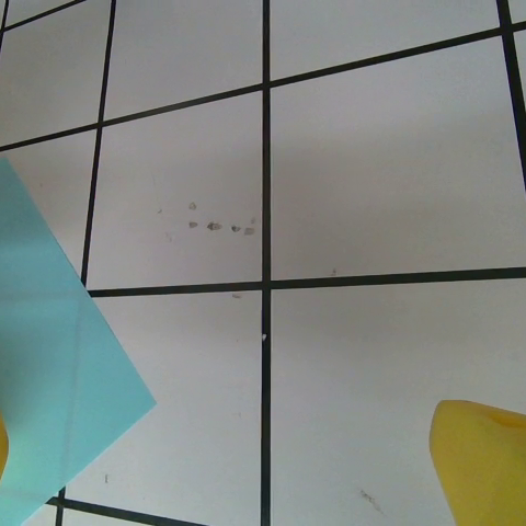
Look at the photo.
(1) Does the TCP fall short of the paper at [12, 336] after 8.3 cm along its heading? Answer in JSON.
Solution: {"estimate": true}
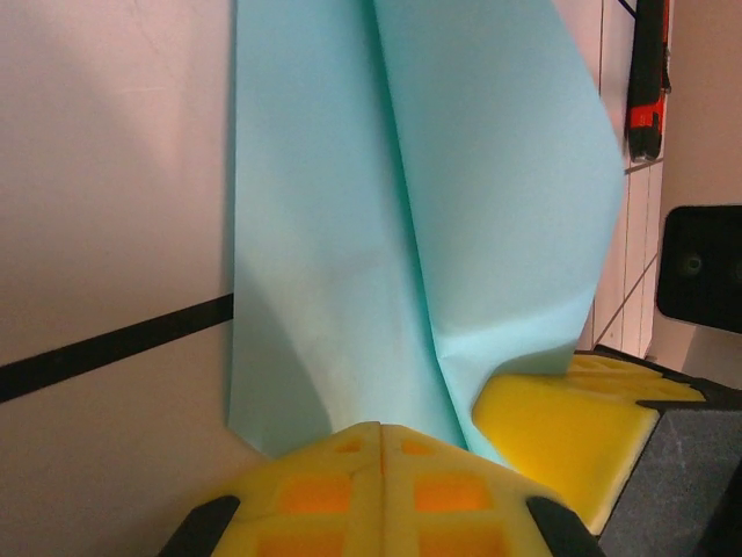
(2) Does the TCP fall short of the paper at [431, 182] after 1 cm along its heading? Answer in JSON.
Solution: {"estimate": true}
